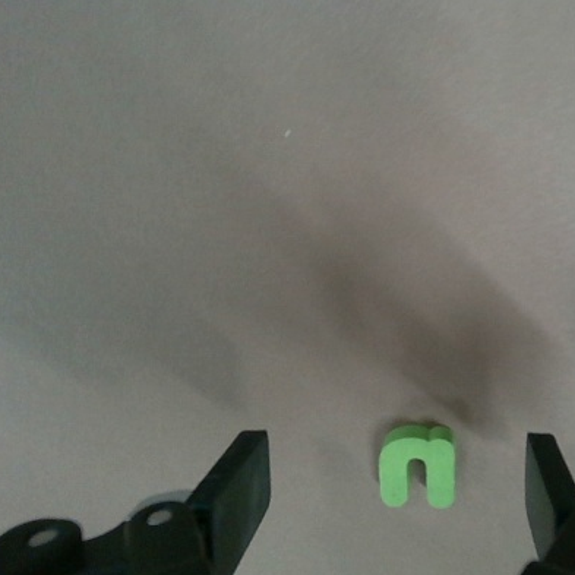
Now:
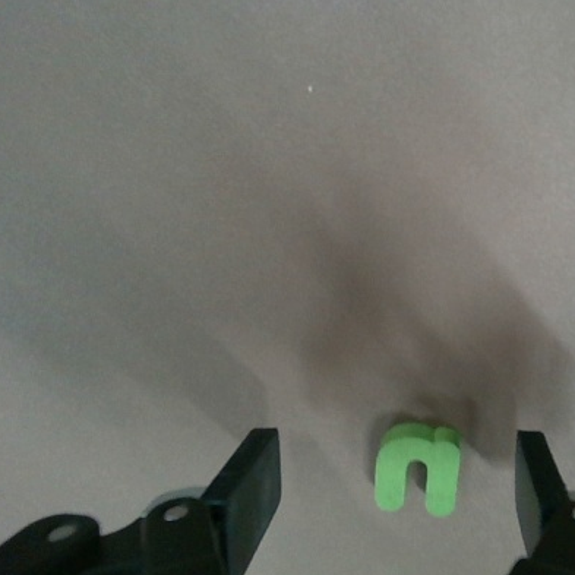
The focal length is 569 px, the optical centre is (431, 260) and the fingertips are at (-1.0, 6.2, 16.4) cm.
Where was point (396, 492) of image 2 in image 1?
[399, 488]
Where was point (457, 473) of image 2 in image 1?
[453, 467]
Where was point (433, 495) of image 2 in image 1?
[434, 489]
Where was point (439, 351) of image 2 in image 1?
[430, 355]
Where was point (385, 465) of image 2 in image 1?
[387, 465]
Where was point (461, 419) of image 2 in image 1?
[454, 417]
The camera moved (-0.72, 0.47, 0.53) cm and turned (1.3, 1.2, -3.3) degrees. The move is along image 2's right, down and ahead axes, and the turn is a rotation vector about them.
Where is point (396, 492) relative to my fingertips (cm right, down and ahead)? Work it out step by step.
Same point in image 1: (399, 488)
Lens distortion: small
Without the rotation = (399, 488) rotated by (-1.3, -1.2, 3.3) degrees = (373, 501)
Disparity in x = 373 - 396 = -23 px
Pixels from centre = 373 - 431 = -58 px
Depth = (focal length * move right - pixels from centre * move ahead) / disparity = (569 * (-0.72) - (-58) * 0.53) / (-23) = (-409.68 - (-30.74)) / (-23) = -378.94 / (-23) = 16.5 cm
Right of the camera = (x - centre x) * depth / focal length = (396 - 431) * 16.5 / 569 = -1.0 cm
Down from the camera = (y - centre y) * depth / focal length = (492 - 260) * 16.5 / 569 = 6.7 cm
From the fingertips = (right, down, depth) - fingertips = (-1.0, 6.7, 16.5) - (-1.0, 6.2, 16.4) = (0.0, 0.5, 0.1) cm
If I closed now, would that point be between the fingertips? yes
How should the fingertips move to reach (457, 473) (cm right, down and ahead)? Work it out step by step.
Same point in image 1: (453, 467)
Lens distortion: small
Without the rotation = (453, 467) rotated by (-1.3, -1.2, 3.3) degrees = (429, 482)
Disparity in x = 429 - 457 = -28 px
Pixels from centre = 429 - 431 = -2 px
Depth = (focal length * move right - pixels from centre * move ahead) / disparity = (569 * (-0.72) - (-2) * 0.53) / (-28) = (-409.68 - (-1.06)) / (-28) = -408.62 / (-28) = 14.6 cm
Right of the camera = (x - centre x) * depth / focal length = (457 - 431) * 14.6 / 569 = 0.7 cm
Down from the camera = (y - centre y) * depth / focal length = (473 - 260) * 14.6 / 569 = 5.5 cm
From the fingertips = (right, down, depth) - fingertips = (0.7, 5.5, 14.6) - (-1.0, 6.2, 16.4) = (1.7, -0.7, -1.8) cm
If I closed now, would that point be between the fingertips? yes
